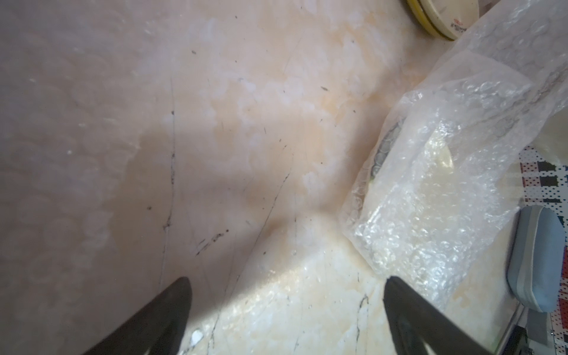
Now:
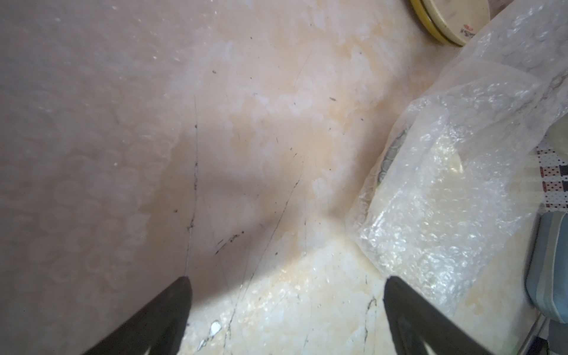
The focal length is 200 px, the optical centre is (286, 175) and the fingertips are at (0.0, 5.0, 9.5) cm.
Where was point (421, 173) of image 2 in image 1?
[413, 168]
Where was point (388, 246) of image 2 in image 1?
[382, 243]
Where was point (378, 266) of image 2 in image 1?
[371, 264]
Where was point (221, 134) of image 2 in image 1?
[202, 122]
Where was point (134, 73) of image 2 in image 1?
[94, 45]
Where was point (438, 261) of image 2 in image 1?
[429, 256]
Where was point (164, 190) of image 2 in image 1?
[135, 183]
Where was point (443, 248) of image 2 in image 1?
[435, 243]
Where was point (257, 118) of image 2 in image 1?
[243, 105]
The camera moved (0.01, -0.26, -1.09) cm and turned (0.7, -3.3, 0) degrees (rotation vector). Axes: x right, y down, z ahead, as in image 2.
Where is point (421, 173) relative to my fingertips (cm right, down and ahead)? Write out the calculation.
In image 1: (413, 168)
Lens distortion: small
With the camera's turn undone = (413, 168) rotated by (-0.7, 3.3, 0) degrees = (430, 170)
Disparity in x = 430 - 421 = 9 px, too small to triangulate
Estimated depth ≈ 15.9 cm
Right of the camera = (x - centre x) · depth / focal length = (421 - 286) · 15.9 / 200 = 10.7 cm
Down from the camera = (y - centre y) · depth / focal length = (173 - 175) · 15.9 / 200 = -0.2 cm
From the fingertips = (right, down, depth) - fingertips = (10.7, -0.2, 15.9) - (0.0, 5.0, 9.5) = (10.7, -5.2, 6.4) cm
If I closed now, would that point be between the fingertips? no
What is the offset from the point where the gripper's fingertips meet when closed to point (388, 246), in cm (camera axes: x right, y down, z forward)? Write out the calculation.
In image 1: (382, 243)
Lens distortion: small
With the camera's turn undone = (382, 243) rotated by (-0.7, 3.3, 0) degrees = (397, 248)
Disparity in x = 397 - 388 = 9 px, too small to triangulate
Estimated depth ≈ 14.6 cm
Right of the camera ≈ 7.5 cm
Down from the camera ≈ 4.9 cm
From the fingertips = (right, down, depth) - fingertips = (7.5, 4.9, 14.6) - (0.0, 5.0, 9.5) = (7.5, -0.1, 5.1) cm
If I closed now, would that point be between the fingertips? no
